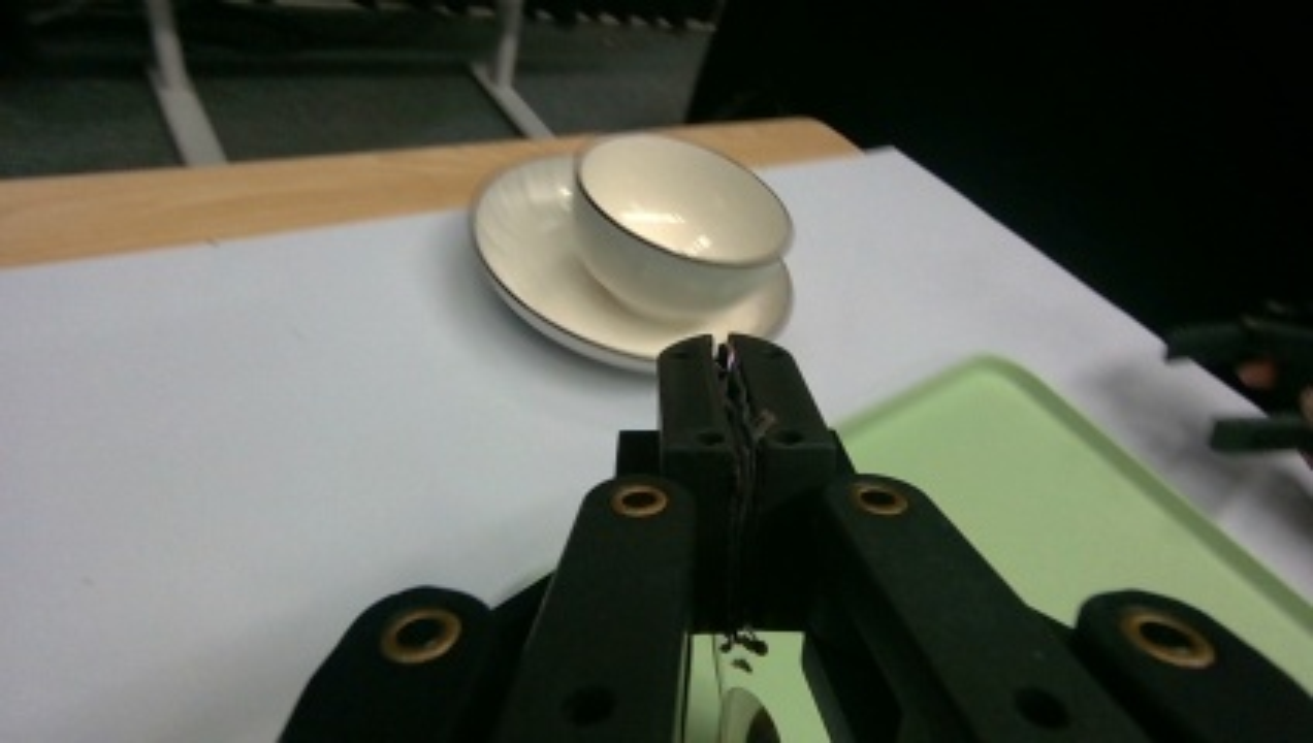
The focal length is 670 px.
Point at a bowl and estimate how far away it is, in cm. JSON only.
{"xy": [685, 224], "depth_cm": 38.6}
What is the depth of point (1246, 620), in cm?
34.5
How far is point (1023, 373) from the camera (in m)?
0.431
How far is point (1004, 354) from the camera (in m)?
0.467
